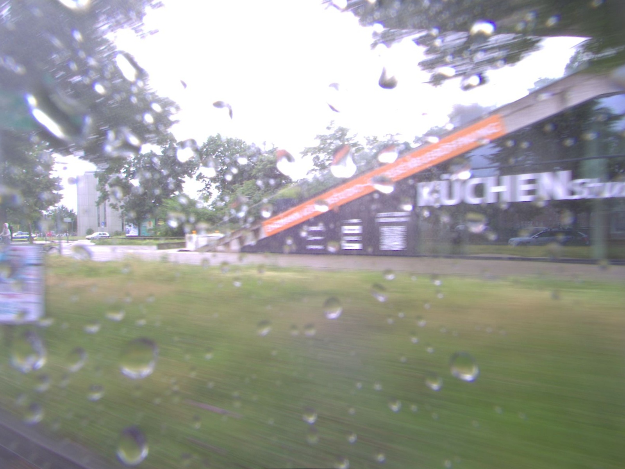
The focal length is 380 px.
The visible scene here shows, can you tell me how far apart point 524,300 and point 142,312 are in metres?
5.93

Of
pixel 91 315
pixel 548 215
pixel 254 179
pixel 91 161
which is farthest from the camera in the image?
pixel 254 179

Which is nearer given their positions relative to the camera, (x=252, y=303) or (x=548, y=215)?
(x=252, y=303)

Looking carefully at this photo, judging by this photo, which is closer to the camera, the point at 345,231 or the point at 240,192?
the point at 345,231

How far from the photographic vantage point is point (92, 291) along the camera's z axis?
7516mm

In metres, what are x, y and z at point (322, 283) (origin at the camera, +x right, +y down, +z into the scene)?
(0.23, 1.04, 8.47)

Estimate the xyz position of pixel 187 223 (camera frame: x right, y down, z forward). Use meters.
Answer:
(-16.11, -1.37, 49.27)

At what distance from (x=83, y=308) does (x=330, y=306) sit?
399 centimetres

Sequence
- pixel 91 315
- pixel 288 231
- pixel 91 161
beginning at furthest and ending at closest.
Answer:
pixel 288 231
pixel 91 161
pixel 91 315

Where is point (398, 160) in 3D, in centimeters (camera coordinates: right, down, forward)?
(365, -305, 1648)

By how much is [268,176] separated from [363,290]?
5030cm

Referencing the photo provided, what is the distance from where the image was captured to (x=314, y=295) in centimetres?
745

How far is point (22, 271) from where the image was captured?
14.4 ft

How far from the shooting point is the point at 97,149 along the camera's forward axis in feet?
23.2

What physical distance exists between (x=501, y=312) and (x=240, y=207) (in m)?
46.2

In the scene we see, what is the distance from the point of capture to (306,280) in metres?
8.24

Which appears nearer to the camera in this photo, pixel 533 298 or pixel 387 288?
pixel 533 298

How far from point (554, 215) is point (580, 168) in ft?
29.1

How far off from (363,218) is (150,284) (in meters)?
11.2

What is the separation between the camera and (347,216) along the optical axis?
58.8ft

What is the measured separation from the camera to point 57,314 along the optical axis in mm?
5759

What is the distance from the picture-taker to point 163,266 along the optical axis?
479 inches

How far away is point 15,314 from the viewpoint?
4381 millimetres
